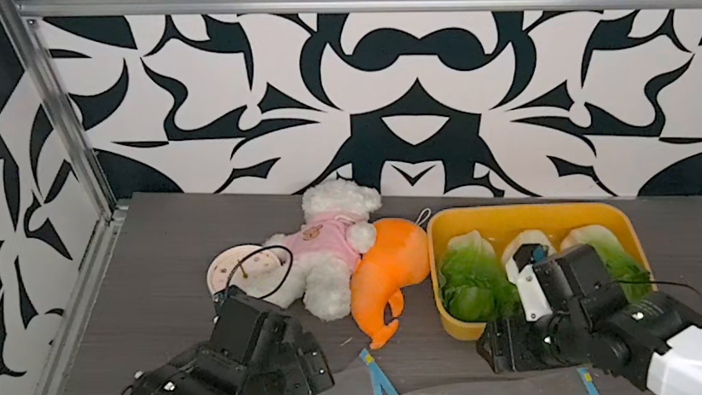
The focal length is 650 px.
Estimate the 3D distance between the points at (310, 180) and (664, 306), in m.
0.79
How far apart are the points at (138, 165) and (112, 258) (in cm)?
18.5
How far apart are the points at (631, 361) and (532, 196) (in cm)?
73.6
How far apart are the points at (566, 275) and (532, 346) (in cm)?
11.9
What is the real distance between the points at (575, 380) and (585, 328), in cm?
38.8
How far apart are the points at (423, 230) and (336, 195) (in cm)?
16.1
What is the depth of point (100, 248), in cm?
121.4
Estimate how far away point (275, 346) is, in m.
0.61
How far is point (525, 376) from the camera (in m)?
0.99
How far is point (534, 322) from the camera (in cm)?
73.8
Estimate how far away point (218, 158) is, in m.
1.20
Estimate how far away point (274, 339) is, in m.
0.61
